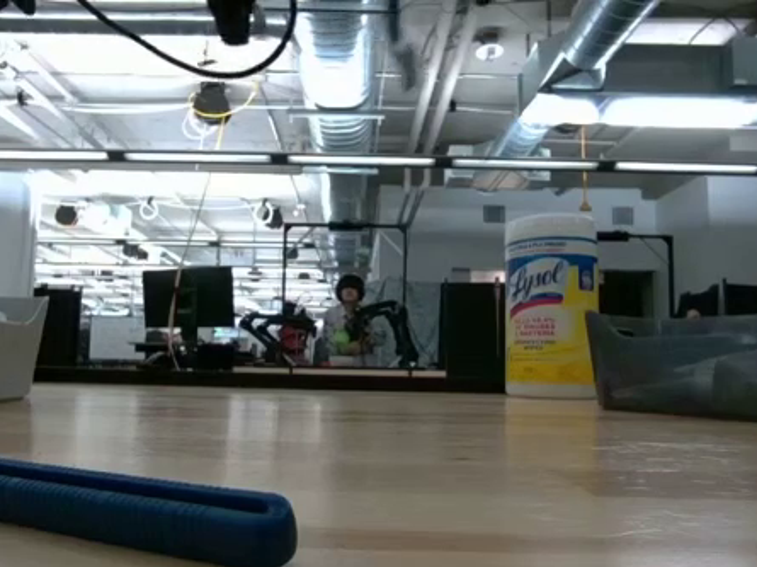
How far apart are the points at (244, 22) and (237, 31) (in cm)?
0.9
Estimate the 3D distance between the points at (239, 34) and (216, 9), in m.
0.02
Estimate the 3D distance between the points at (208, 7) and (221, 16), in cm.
1.1
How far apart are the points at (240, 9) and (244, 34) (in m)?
0.02
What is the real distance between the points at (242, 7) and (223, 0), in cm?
1.3
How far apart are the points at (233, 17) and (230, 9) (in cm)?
0.7
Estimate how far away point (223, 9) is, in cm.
38.2
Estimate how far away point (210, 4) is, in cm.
38.1
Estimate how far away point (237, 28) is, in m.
0.40
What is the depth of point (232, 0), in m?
0.38
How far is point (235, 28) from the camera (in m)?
0.40
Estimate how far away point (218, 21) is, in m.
0.39
